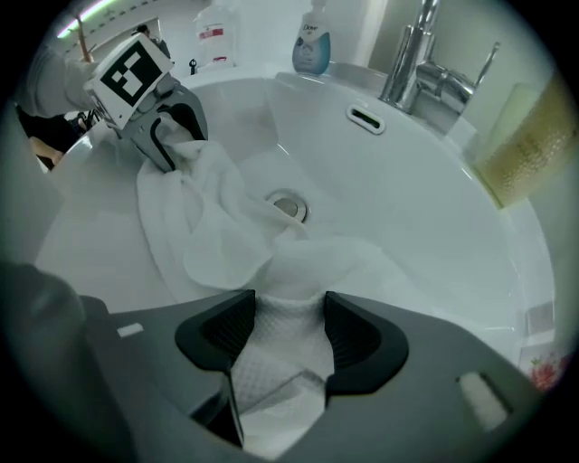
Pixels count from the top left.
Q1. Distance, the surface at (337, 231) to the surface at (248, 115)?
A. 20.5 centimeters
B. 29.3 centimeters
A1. B

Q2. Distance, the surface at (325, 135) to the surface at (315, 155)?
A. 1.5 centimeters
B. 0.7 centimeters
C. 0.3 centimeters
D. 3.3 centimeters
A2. D

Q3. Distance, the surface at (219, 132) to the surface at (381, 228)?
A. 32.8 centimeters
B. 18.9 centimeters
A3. A

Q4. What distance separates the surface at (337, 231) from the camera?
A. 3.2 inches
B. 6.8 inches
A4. B

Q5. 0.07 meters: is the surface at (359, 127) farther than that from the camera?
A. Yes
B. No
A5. A

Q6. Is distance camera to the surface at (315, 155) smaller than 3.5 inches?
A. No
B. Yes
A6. A

